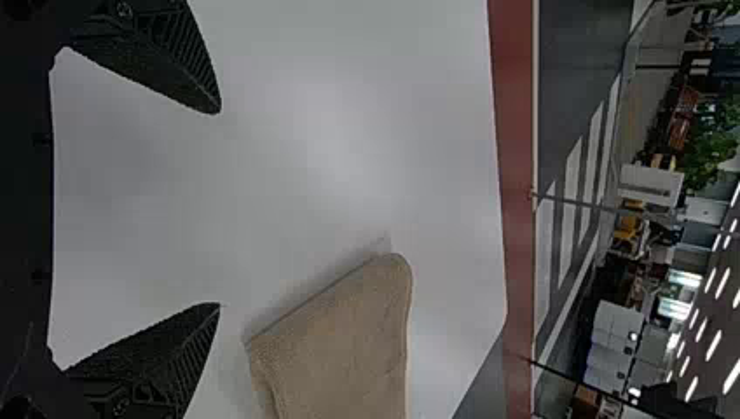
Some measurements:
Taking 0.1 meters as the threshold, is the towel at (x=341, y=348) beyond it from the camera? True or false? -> true
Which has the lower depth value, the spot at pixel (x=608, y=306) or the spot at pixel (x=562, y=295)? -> the spot at pixel (x=562, y=295)
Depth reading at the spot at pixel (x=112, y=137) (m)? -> approx. 0.20 meters
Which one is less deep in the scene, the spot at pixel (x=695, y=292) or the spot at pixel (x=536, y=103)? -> the spot at pixel (x=536, y=103)
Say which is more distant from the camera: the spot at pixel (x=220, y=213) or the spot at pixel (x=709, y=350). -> the spot at pixel (x=709, y=350)
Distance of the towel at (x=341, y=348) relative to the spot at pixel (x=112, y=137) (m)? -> approx. 0.27 meters
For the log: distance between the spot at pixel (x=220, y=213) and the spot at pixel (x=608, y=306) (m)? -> approx. 8.19 meters
